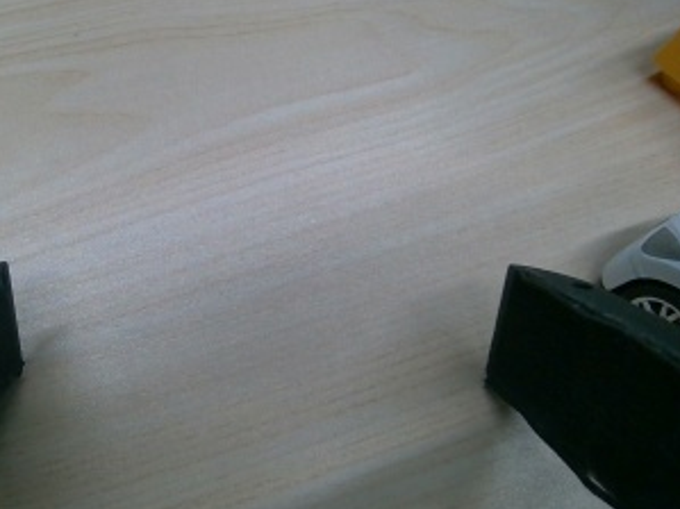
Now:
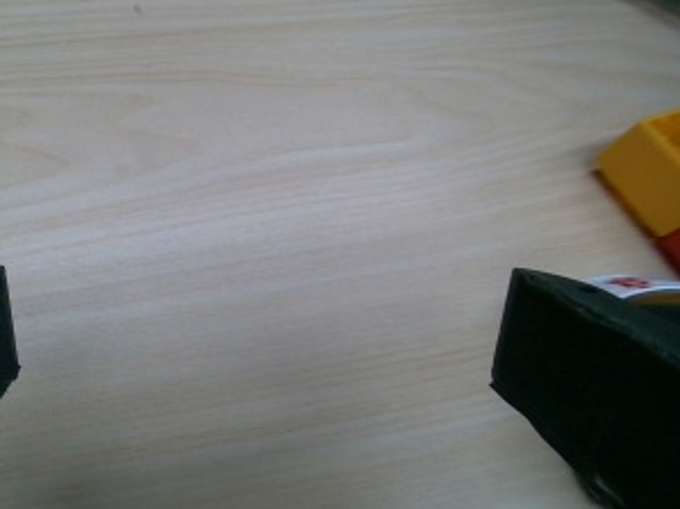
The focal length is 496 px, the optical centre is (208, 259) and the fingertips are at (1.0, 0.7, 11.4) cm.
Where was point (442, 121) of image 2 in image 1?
[449, 46]
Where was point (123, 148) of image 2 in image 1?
[55, 136]
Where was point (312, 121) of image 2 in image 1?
[288, 69]
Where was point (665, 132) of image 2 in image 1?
out of view
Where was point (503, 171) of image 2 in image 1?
[537, 93]
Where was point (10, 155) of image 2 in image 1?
out of view
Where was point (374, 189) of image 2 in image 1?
[378, 139]
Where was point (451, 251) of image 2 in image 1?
[491, 201]
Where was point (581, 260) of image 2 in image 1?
[660, 189]
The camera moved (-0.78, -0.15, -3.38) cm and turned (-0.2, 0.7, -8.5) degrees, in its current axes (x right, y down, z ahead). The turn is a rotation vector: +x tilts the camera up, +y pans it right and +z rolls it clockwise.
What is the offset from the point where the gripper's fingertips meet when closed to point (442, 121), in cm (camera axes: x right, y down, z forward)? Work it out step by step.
In image 1: (449, 46)
Lens distortion: small
With the camera's turn undone = (449, 46) rotated by (0.2, -0.7, 8.5) degrees = (471, 83)
Parallax in y = 83 − 121 = -38 px
Pixels from centre = 83 − 259 = -176 px
Depth = (focal length × move down − pixels from centre × move ahead) / parallax = (496 × (-0.15) − (-176) × (-3.38)) / (-38) = (-74.4 − 594.88) / (-38) = -669.28 / (-38) = 17.6 cm
Right of the camera = (x − centre x) × depth / focal length = (442 − 208) × 17.6 / 496 = 8.3 cm
Down from the camera = (y − centre y) × depth / focal length = (121 − 259) × 17.6 / 496 = -4.9 cm
From the fingertips = (right, down, depth) − fingertips = (8.3, -4.9, 17.6) − (1.0, 0.7, 11.4) = (7.3, -5.6, 6.2) cm
Between the fingers? no
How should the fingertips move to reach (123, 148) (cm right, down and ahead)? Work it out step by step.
In image 1: (55, 136)
Lens distortion: small
With the camera's turn undone = (55, 136) rotated by (0.2, -0.7, 8.5) degrees = (68, 112)
Parallax in x = 68 − 123 = -55 px
Pixels from centre = 68 − 208 = -140 px
Depth = (focal length × move right − pixels from centre × move ahead) / parallax = (496 × (-0.78) − (-140) × (-3.38)) / (-55) = (-386.88 − 473.2) / (-55) = -860.08 / (-55) = 15.6 cm
Right of the camera = (x − centre x) × depth / focal length = (123 − 208) × 15.6 / 496 = -2.7 cm
Down from the camera = (y − centre y) × depth / focal length = (148 − 259) × 15.6 / 496 = -3.5 cm
From the fingertips = (right, down, depth) − fingertips = (-2.7, -3.5, 15.6) − (1.0, 0.7, 11.4) = (-3.7, -4.2, 4.2) cm
Between the fingers? no
